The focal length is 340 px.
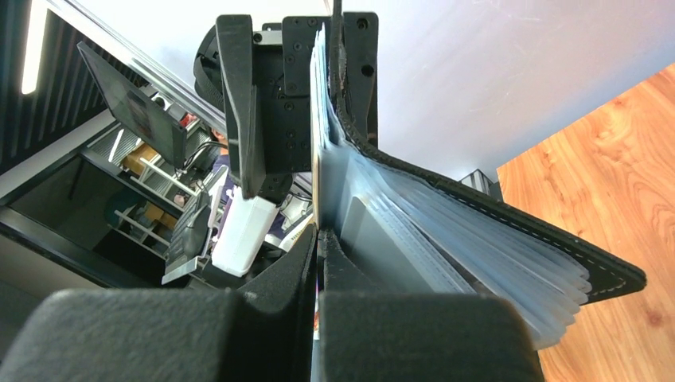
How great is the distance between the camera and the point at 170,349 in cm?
3.0

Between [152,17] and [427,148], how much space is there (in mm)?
578

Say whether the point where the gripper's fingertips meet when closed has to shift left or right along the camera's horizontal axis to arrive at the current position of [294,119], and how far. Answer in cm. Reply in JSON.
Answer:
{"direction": "left", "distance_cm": 2.0}

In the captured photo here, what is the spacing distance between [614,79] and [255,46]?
1.932 ft

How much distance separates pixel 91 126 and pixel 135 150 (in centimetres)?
62.5

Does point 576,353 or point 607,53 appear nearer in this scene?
point 576,353

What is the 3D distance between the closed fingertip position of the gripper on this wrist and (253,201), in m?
0.242

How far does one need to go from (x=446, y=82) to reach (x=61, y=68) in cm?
385.6

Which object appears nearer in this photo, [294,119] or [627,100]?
[294,119]

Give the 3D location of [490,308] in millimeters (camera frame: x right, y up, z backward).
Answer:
(15, -12, -33)

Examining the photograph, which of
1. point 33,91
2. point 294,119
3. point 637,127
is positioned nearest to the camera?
point 294,119

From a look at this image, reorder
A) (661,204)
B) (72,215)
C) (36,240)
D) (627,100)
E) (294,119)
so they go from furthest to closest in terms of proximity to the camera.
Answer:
1. (72,215)
2. (36,240)
3. (627,100)
4. (661,204)
5. (294,119)

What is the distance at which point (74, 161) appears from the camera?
3.991m

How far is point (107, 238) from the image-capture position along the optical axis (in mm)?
3972

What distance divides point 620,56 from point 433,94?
0.276 m

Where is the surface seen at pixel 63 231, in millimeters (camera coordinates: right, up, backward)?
(-3022, -471, -3775)

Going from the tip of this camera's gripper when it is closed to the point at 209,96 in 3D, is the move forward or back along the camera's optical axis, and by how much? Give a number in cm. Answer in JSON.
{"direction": "forward", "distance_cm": 16.5}

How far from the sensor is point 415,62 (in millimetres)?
586

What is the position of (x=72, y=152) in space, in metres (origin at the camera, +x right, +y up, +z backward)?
(-2.972, 0.415, -3.838)

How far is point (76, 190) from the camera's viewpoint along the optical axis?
3940 millimetres

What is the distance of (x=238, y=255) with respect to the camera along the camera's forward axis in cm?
45.0

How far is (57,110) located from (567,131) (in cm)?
443.7

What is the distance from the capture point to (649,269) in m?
0.349

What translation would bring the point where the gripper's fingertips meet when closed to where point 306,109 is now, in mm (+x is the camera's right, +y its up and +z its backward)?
(-12, 72, -78)

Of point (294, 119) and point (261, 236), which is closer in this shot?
point (294, 119)

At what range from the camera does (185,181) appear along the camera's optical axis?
422.1 cm

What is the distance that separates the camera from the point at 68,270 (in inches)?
133.94
